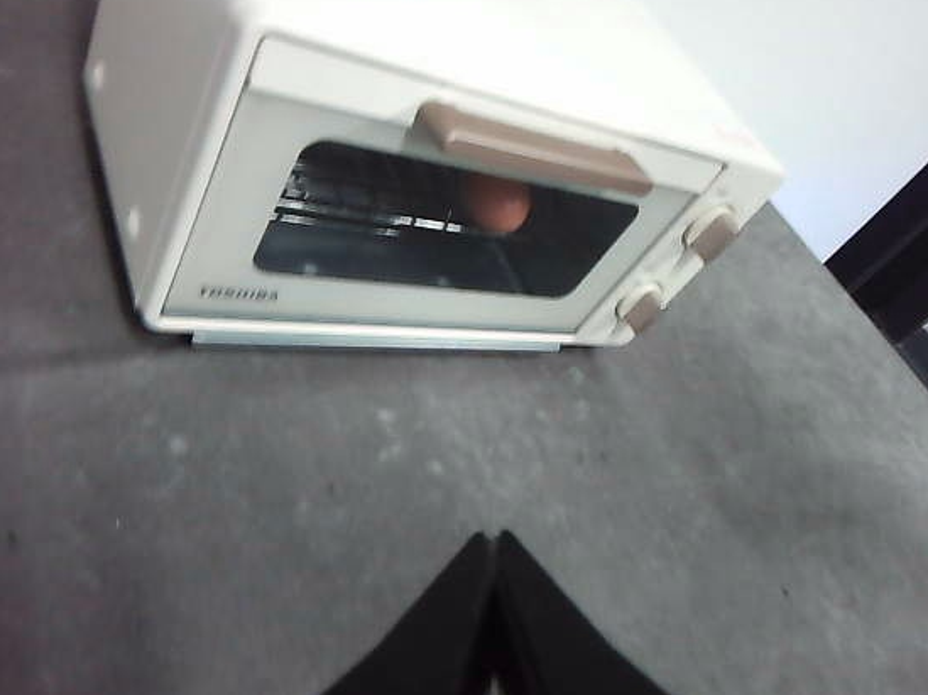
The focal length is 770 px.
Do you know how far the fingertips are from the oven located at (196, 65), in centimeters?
28 cm.
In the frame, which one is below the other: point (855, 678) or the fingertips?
Point (855, 678).
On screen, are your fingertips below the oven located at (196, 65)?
Yes.
